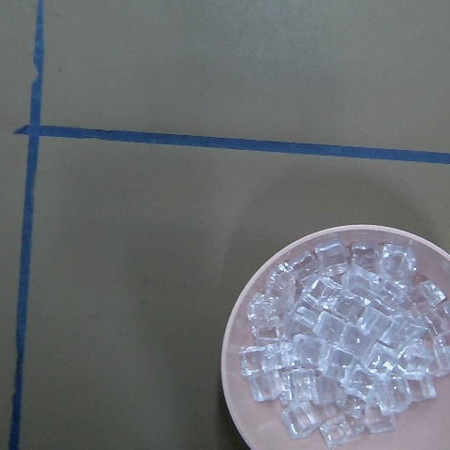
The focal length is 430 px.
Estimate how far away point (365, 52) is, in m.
0.399
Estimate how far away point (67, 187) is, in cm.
40.9
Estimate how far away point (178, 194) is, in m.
0.408
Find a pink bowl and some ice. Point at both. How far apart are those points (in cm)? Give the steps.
Pink bowl: at (447, 422), depth ≈ 34.1 cm
Ice: at (266, 384), depth ≈ 36.0 cm
Offset in the image plane ≈ 14.3 cm
Depth offset = 36.0 - 34.1 = 1.9 cm
Straight-line distance = sqrt(offset in the image plane^2 + depth offset^2) = sqrt(14.3^2 + 1.9^2) = 14.4 cm
